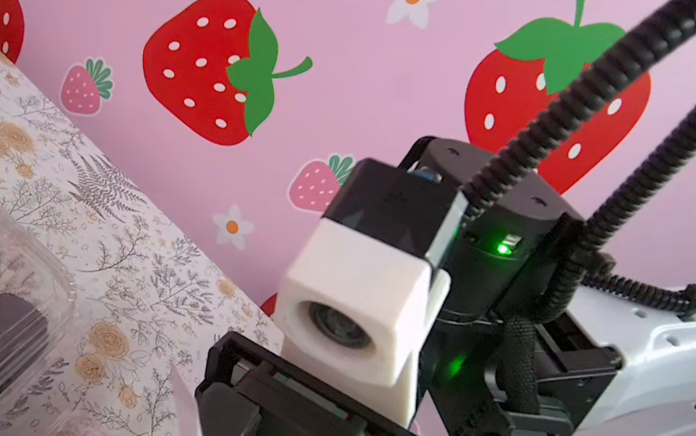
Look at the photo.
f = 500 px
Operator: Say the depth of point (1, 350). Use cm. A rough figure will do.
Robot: Point (1, 350) is at a depth of 23 centimeters.
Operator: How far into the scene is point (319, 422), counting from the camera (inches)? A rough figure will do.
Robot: The z-distance from the camera to point (319, 422) is 6 inches.
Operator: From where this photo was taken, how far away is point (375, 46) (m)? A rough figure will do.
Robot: In camera coordinates, point (375, 46) has a depth of 0.61 meters.
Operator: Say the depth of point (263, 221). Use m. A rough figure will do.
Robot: Looking through the camera, point (263, 221) is about 0.67 meters away.
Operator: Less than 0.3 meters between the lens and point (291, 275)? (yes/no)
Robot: yes
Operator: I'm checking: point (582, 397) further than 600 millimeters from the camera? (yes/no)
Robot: no
